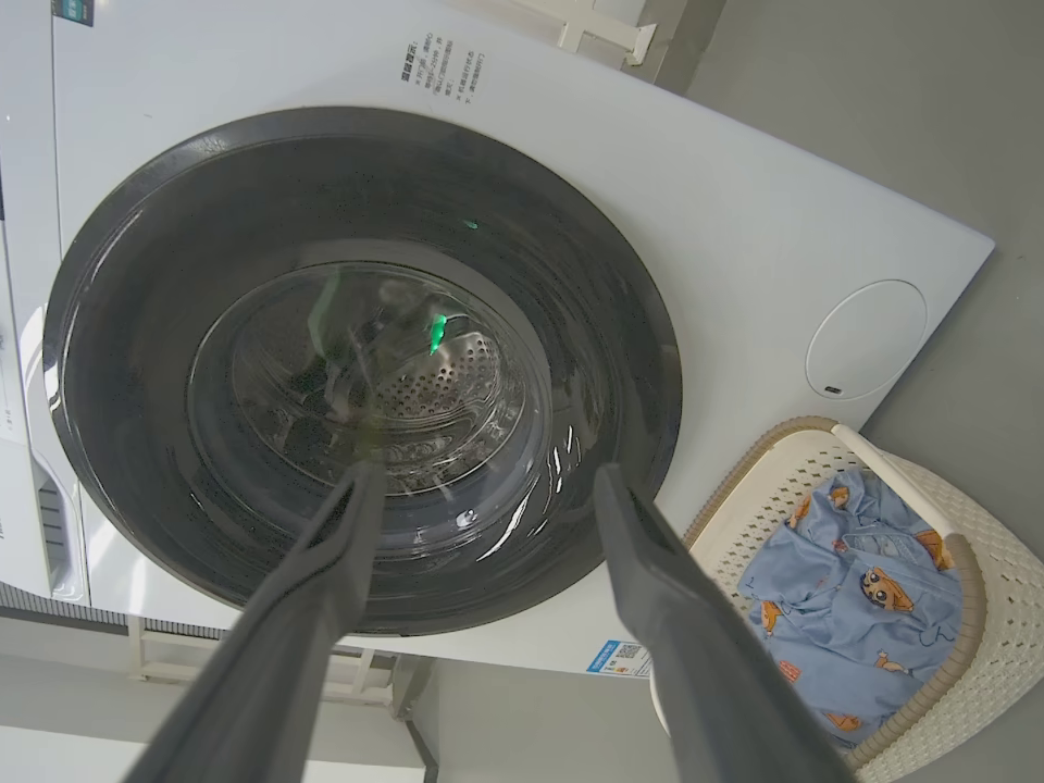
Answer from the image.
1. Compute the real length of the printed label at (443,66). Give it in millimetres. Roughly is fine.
44 millimeters
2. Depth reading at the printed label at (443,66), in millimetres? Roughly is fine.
298 millimeters
